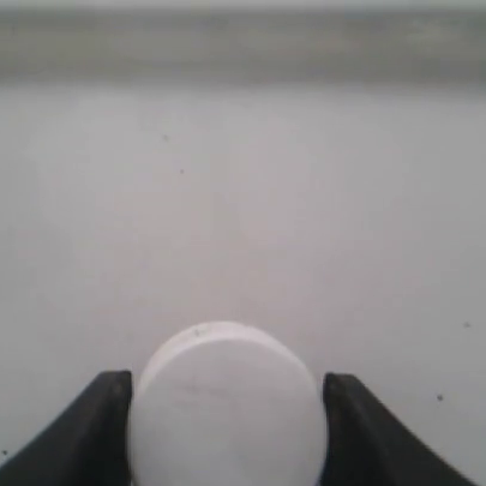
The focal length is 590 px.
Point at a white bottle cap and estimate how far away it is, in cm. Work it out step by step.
Location: (227, 444)
Opposite edges: (129, 433), (325, 433)
Size in pixels = 325 - 129 = 196 px
True size ~ 3.3 cm
Depth = focal length * true size / size in pixels = 590 * 3.3 / 196 = 9.9 cm
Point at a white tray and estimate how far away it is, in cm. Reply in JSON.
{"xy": [229, 180], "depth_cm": 14.2}
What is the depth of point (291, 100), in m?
0.14
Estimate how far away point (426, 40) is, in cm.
13.5
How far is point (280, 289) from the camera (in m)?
0.14
